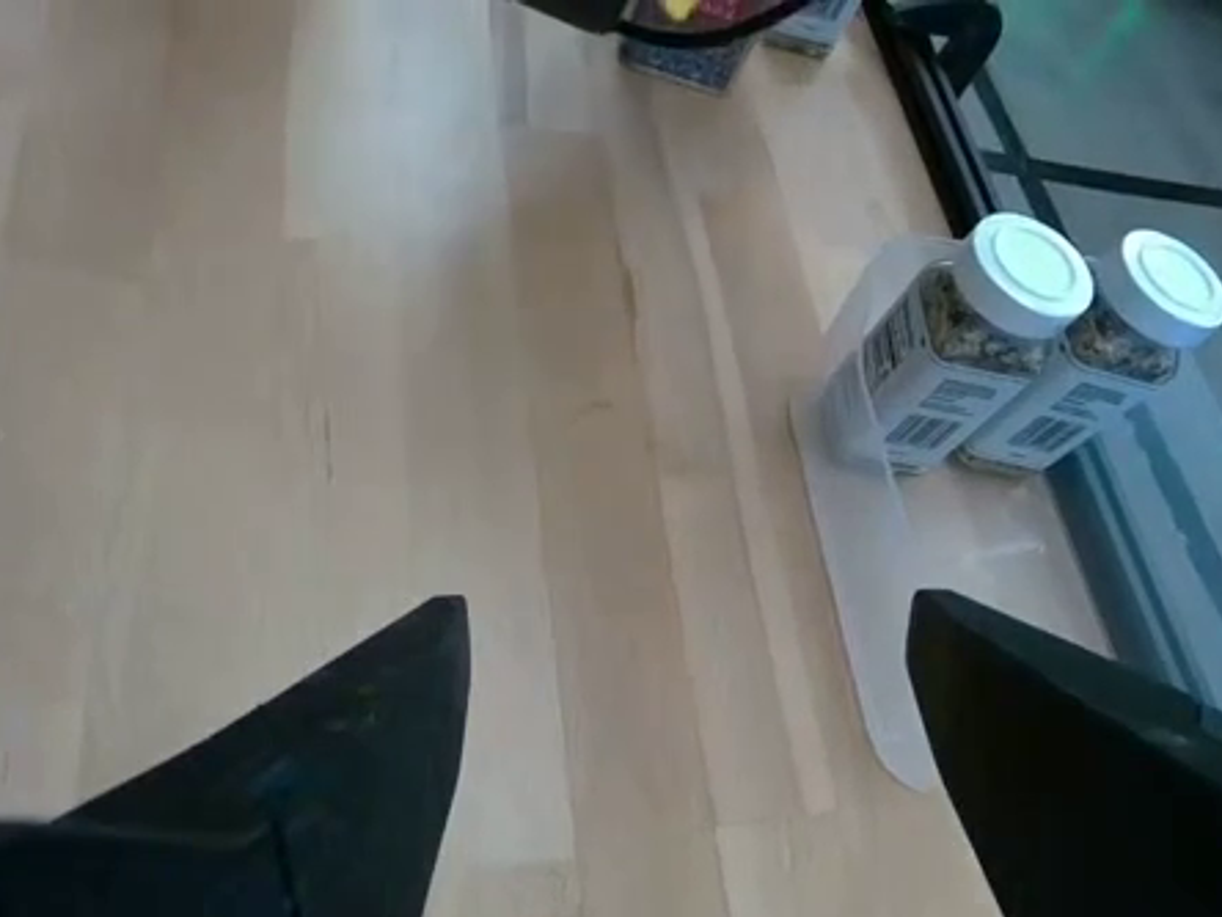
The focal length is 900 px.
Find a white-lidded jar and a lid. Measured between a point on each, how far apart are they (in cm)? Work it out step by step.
White-lidded jar: pixel (1160, 307), depth: about 30.3 cm
Lid: pixel (1019, 265), depth: about 28.8 cm
Difference across the image: about 5.6 cm
Depth difference = 30.3 - 28.8 = 1.5 cm
Total distance = sqrt(difference across the image^2 + depth difference^2) = sqrt(5.6^2 + 1.5^2) = 5.8 cm
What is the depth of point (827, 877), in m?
0.29
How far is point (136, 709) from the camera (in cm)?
25.8
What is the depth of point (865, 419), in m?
0.34
